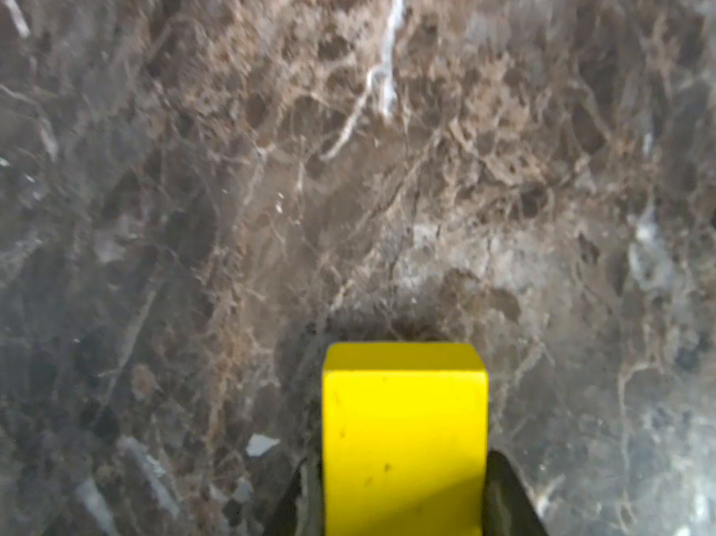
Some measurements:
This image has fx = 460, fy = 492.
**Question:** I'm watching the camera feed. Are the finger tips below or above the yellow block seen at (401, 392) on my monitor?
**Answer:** Below

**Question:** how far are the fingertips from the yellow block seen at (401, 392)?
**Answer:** Approx. 2.5 centimetres

